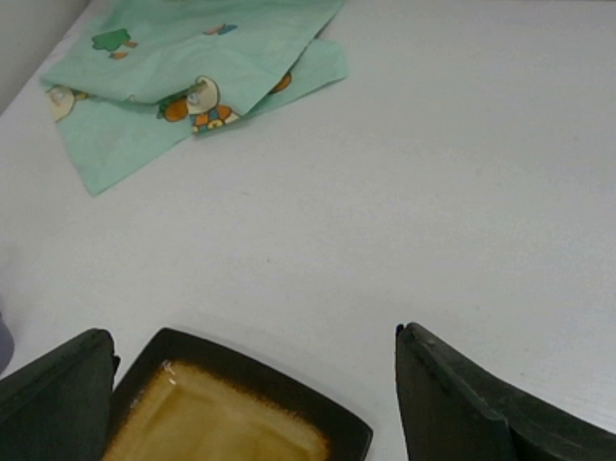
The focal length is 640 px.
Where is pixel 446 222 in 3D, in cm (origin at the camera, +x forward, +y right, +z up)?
(49.7, 10.6, 0.6)

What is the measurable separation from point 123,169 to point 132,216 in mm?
70

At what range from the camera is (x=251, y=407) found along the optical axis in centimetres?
44.3

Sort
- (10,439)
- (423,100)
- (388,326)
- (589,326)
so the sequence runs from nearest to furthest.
(10,439) < (589,326) < (388,326) < (423,100)

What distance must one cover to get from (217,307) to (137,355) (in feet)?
0.253

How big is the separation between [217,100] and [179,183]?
0.299ft

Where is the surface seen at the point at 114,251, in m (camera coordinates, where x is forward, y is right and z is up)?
(0.584, -0.180, -0.020)

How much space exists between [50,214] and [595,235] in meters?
0.504

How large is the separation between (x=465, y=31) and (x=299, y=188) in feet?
0.735

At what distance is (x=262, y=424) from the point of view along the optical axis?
0.436 meters

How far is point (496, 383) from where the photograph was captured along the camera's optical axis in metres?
0.107

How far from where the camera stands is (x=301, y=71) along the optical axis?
651 millimetres

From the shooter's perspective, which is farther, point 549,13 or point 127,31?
point 127,31

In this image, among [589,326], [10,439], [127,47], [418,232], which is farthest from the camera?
[127,47]

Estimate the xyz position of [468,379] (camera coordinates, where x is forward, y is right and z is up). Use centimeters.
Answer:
(10.8, 2.7, -2.5)

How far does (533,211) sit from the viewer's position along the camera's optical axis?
481mm

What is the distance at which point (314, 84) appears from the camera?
63.3 cm

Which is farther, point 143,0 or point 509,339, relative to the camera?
point 143,0

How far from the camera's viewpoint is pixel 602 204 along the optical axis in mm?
467

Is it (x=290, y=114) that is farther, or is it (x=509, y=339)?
(x=290, y=114)

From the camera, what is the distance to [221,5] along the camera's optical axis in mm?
739

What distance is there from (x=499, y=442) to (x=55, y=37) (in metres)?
0.908

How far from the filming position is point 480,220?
489 mm
